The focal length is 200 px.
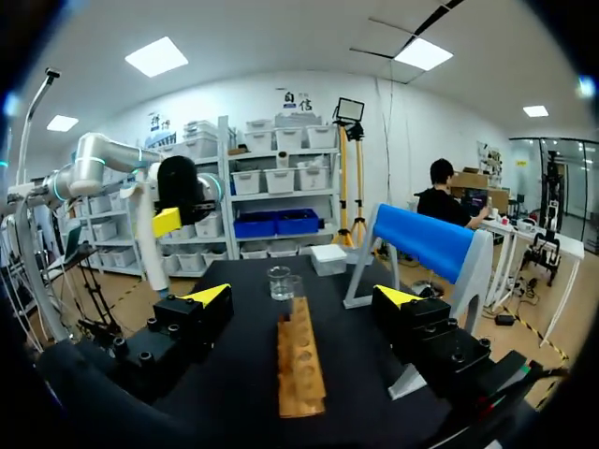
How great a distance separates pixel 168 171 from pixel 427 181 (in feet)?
10.673

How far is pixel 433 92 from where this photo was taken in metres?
2.327

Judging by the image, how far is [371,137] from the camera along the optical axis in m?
2.414

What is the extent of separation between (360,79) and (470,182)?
243.5 centimetres

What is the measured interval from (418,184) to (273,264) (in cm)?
272.9

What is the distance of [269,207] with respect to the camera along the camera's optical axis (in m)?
2.477

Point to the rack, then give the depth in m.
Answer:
(299, 366), 0.219 m

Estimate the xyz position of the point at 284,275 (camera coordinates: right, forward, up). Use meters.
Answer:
(-0.051, 0.508, -0.152)

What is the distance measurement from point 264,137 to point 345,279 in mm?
1718

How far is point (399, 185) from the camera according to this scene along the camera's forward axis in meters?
2.596

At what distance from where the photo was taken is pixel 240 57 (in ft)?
5.460

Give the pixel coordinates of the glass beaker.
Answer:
(278, 282)

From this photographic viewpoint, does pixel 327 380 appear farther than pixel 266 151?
No

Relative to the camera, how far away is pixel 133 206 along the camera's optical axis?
0.490 feet

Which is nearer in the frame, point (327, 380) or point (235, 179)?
point (327, 380)

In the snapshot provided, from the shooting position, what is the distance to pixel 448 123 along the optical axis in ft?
8.123

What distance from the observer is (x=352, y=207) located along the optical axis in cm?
252.1

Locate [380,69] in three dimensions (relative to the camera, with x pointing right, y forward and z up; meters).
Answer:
(1.069, 2.010, 2.063)

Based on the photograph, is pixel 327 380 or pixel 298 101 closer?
pixel 327 380
